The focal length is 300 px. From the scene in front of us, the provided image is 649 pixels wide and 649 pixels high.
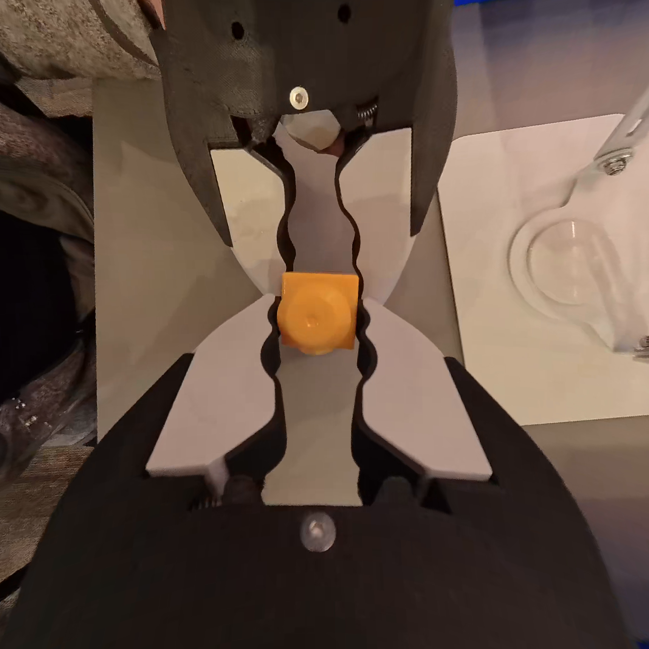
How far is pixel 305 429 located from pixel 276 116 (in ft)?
0.668

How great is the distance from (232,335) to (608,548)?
0.299 meters

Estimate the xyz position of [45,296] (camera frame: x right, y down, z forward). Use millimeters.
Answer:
(-266, -26, 283)

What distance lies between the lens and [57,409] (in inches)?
11.54

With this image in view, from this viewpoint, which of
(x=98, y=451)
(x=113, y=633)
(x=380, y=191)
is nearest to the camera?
(x=113, y=633)

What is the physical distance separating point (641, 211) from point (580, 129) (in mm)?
78

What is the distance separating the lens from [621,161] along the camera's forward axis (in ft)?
0.704

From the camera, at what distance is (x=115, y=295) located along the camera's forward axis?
0.253m

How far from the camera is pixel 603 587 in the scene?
5.0 centimetres

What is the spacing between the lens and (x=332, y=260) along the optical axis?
9.70 inches

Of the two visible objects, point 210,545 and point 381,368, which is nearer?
point 210,545

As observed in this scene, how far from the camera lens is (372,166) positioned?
0.110 metres

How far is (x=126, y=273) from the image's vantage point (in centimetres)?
25.4

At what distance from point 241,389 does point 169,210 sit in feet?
0.778

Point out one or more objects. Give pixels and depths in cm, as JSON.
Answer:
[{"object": "patterned knitted sleeve", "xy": [33, 22], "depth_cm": 20.5}, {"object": "metal strut", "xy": [646, 100], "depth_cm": 16.6}]

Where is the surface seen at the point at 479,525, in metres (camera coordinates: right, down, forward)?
(0.028, 0.036, 0.056)

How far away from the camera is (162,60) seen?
9.3 cm

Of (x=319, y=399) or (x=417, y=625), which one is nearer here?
(x=417, y=625)
